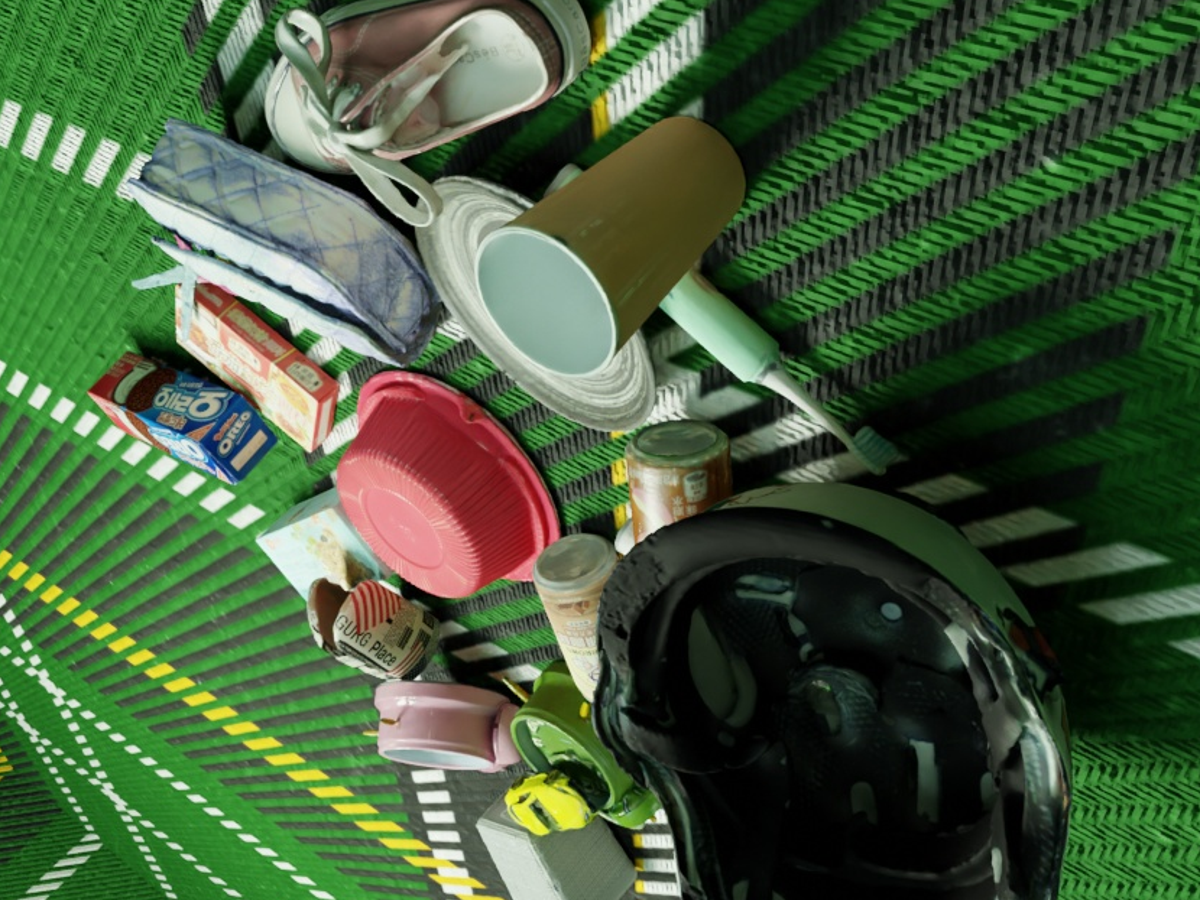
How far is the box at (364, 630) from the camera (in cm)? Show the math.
Edges: (308, 596), (434, 659)
Actual span ≈ 11.6 cm
Apparent span = √((434 − 308)² + (659 − 596)²) = 141 px
Focal length ≈ 1330 px
Distance = focal length × actual span ÷ apparent span = 1330 × 11.6 ÷ 141 = 109.4 cm
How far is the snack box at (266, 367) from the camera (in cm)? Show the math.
Edges: (176, 290), (333, 424)
Actual span ≈ 16.2 cm
Apparent span = √((333 − 176)² + (424 − 290)²) = 206 px
Distance = focal length × actual span ÷ apparent span = 1330 × 16.2 ÷ 206 = 104.6 cm
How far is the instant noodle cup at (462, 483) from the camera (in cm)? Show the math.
Edges: (356, 410), (532, 572)
Actual span ≈ 17.2 cm
Apparent span = √((532 − 356)² + (572 − 410)²) = 239 px
Distance = focal length × actual span ÷ apparent span = 1330 × 17.2 ÷ 239 = 95.7 cm
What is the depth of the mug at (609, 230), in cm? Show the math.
Edges: (501, 332), (742, 168)
Actual span ≈ 13.4 cm
Apparent span = √((742 − 501)² + (332 − 168)²) = 292 px
Distance = focal length × actual span ÷ apparent span = 1330 × 13.4 ÷ 292 = 61.0 cm
